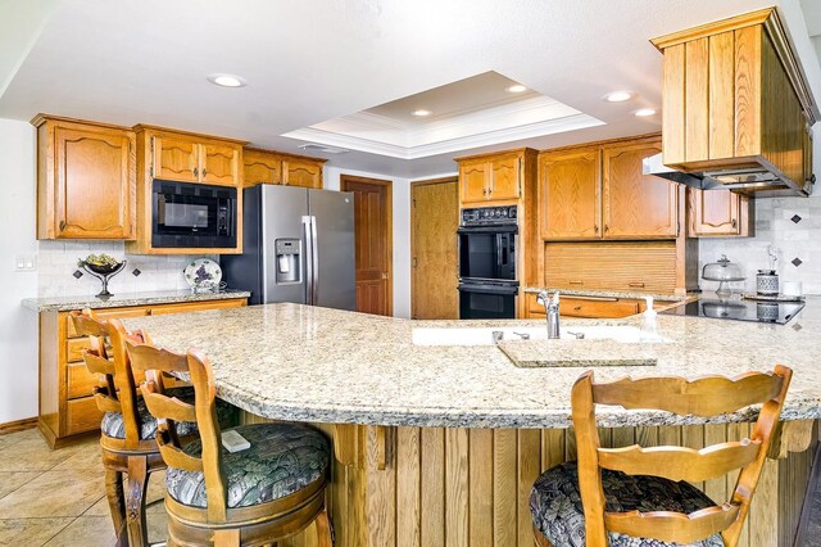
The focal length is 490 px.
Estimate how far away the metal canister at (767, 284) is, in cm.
331.1
